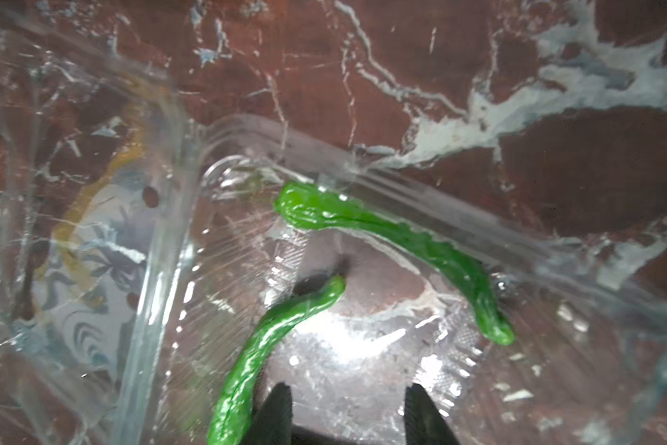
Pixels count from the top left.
**To aim at the small green pepper at (230, 422), where should the TCP go, across and up or down? Round it. Answer in a sentence.**
The lateral and vertical move bringing the gripper in line with the small green pepper at (230, 422) is 0.06 meters to the left and 0.06 meters down.

